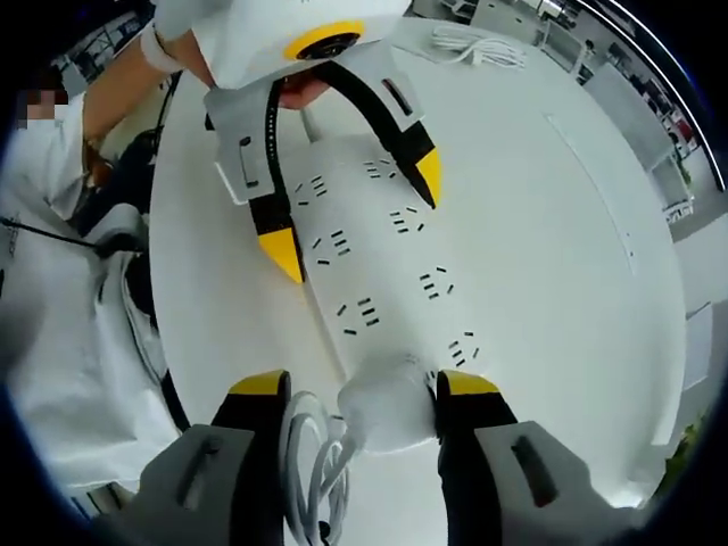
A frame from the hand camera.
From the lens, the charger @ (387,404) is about 86 millimeters away.
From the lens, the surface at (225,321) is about 159 millimeters away.
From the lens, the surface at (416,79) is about 239 millimeters away.
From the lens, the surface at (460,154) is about 205 millimeters away.
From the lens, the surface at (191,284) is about 164 millimeters away.
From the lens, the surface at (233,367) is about 151 millimeters away.
